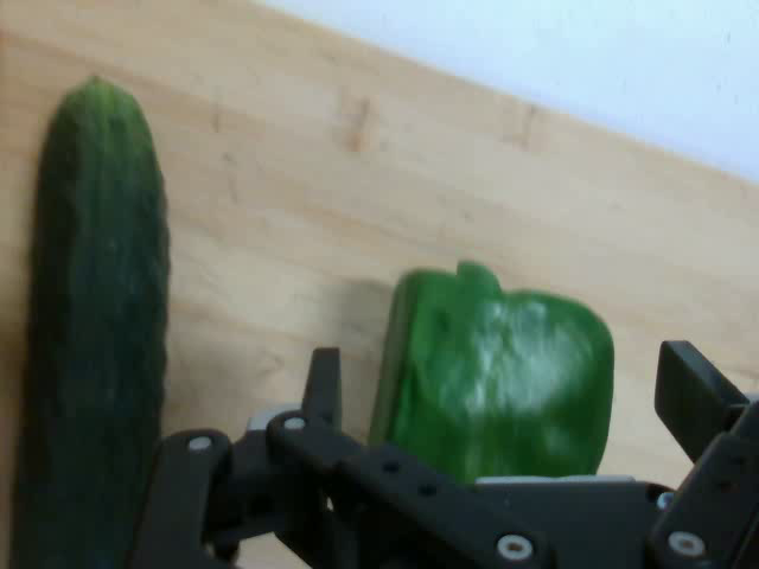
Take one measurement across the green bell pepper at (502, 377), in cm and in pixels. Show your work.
True span ≈ 6.7 cm
Opposite edges: (383, 357), (612, 396)
Span in pixels = sqrt((612 - 383)^2 + (396 - 357)^2) = 232 px
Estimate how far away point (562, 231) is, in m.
0.277
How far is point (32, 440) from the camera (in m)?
0.208
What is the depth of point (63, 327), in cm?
20.8
